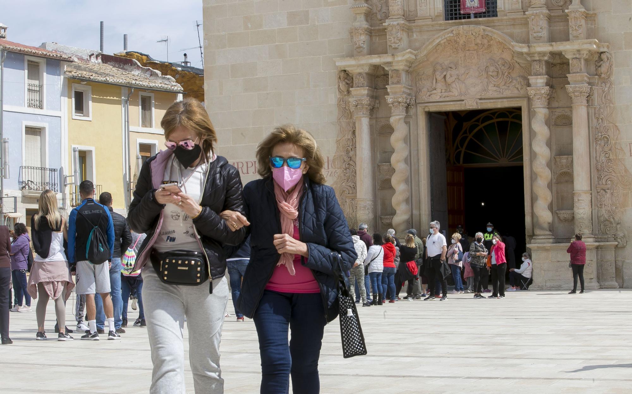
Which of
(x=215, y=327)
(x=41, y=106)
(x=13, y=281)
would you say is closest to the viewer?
(x=215, y=327)

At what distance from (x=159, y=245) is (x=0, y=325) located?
6.80m

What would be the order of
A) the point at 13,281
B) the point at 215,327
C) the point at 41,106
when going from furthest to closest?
1. the point at 41,106
2. the point at 13,281
3. the point at 215,327

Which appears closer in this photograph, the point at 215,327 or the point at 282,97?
the point at 215,327

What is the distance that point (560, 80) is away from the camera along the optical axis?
22.1 m

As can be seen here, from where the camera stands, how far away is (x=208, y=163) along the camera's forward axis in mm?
5625

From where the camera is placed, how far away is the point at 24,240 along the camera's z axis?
17.6 m

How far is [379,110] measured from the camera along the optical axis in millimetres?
23594

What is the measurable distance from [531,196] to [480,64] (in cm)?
337

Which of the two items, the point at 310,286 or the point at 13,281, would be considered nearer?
the point at 310,286

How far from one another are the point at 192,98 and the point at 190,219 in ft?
2.90

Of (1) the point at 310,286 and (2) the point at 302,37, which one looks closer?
(1) the point at 310,286

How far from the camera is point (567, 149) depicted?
22016 mm

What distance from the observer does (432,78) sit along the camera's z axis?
23.1 meters

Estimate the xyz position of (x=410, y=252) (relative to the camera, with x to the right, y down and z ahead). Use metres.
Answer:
(1.92, 1.12, 19.11)

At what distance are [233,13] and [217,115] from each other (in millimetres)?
2722

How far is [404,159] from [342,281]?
688 inches

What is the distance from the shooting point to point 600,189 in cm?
2161

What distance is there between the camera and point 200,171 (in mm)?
5602

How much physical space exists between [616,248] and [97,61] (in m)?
29.9

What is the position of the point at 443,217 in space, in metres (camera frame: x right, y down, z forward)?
(3.34, 0.53, 24.67)

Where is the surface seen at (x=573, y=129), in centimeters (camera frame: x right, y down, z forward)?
(584, -154, 2142)

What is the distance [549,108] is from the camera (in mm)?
22078
